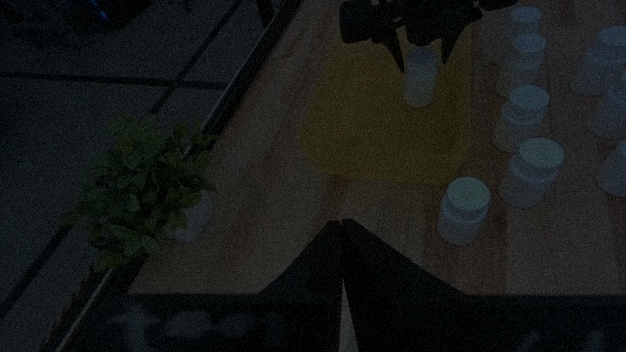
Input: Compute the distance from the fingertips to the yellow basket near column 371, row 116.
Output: 365 millimeters.
